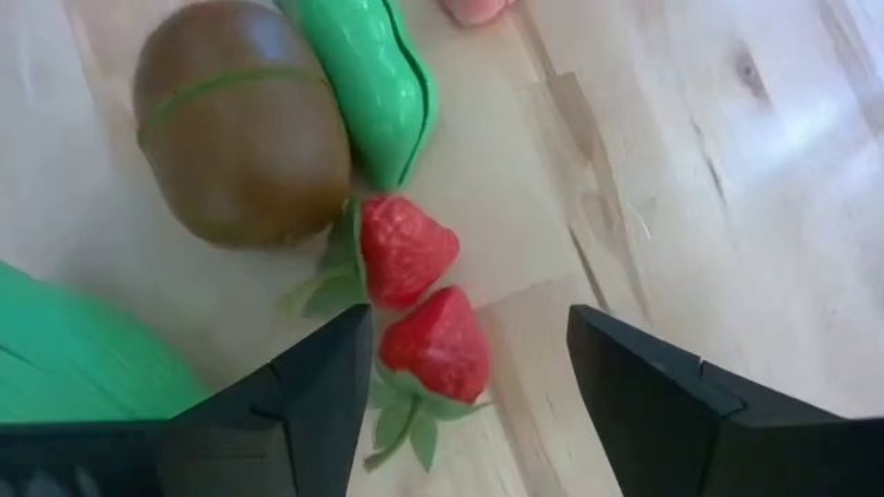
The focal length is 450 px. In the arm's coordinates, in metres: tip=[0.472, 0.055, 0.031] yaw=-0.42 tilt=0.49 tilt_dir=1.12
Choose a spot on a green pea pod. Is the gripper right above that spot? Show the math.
Green pea pod: pixel (354, 28)
Spot straight below the gripper: (475, 320)
Offset right in the picture: about -0.035 m
Offset up in the picture: about 0.080 m
Picture right, in the arm's axes = (cos(yaw), sin(yaw)) = (cos(-0.42), sin(-0.42)) = (0.913, -0.408)
Picture up, in the arm's axes = (-sin(yaw), cos(yaw)) = (0.408, 0.913)
Move = offset right * picture right + offset up * picture up = -0.035 * (0.913, -0.408) + 0.080 * (0.408, 0.913) = (0.001, 0.087) m
Target = tip + move = (0.472, 0.055) + (0.001, 0.087) = (0.473, 0.142) m
Length of the move = sqrt(0.001^2 + 0.087^2) = 0.087 m
Lined up (within 0.02 m)? 0.087 >= 0.02, so no
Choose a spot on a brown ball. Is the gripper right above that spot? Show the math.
Brown ball: pixel (241, 124)
Spot straight below the gripper: (475, 320)
Offset right in the picture: about -0.056 m
Offset up in the picture: about 0.045 m
Picture right, in the arm's axes = (cos(yaw), sin(yaw)) = (cos(-0.42), sin(-0.42)) = (0.913, -0.408)
Picture up, in the arm's axes = (-sin(yaw), cos(yaw)) = (0.408, 0.913)
Move = offset right * picture right + offset up * picture up = -0.056 * (0.913, -0.408) + 0.045 * (0.408, 0.913) = (-0.033, 0.064) m
Target = tip + move = (0.472, 0.055) + (-0.033, 0.064) = (0.439, 0.119) m
Length of the move = sqrt((-0.033)^2 + 0.064^2) = 0.072 m
Lined up (within 0.02 m)? 0.072 >= 0.02, so no
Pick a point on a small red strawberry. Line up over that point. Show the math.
Small red strawberry: pixel (434, 344)
Spot straight below the gripper: (475, 320)
Offset right in the picture: about -0.013 m
Offset up in the picture: about -0.006 m
Picture right, in the arm's axes = (cos(yaw), sin(yaw)) = (cos(-0.42), sin(-0.42)) = (0.913, -0.408)
Picture up, in the arm's axes = (-sin(yaw), cos(yaw)) = (0.408, 0.913)
Move = offset right * picture right + offset up * picture up = -0.013 * (0.913, -0.408) + (-0.006) * (0.408, 0.913) = (-0.014, 0.000) m
Target = tip + move = (0.472, 0.055) + (-0.014, 0.000) = (0.458, 0.055) m
Length of the move = sqrt((-0.014)^2 + 0.000^2) = 0.014 m
Already lined up (within 0.02 m)? 0.014 < 0.02, so yes
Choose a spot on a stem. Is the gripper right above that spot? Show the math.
Stem: pixel (293, 301)
Spot straight below the gripper: (475, 320)
Offset right in the picture: about -0.056 m
Offset up in the picture: about 0.006 m
Picture right, in the arm's axes = (cos(yaw), sin(yaw)) = (cos(-0.42), sin(-0.42)) = (0.913, -0.408)
Picture up, in the arm's axes = (-sin(yaw), cos(yaw)) = (0.408, 0.913)
Move = offset right * picture right + offset up * picture up = -0.056 * (0.913, -0.408) + 0.006 * (0.408, 0.913) = (-0.049, 0.028) m
Target = tip + move = (0.472, 0.055) + (-0.049, 0.028) = (0.423, 0.083) m
Length of the move = sqrt((-0.049)^2 + 0.028^2) = 0.056 m
Lined up (within 0.02 m)? 0.056 >= 0.02, so no
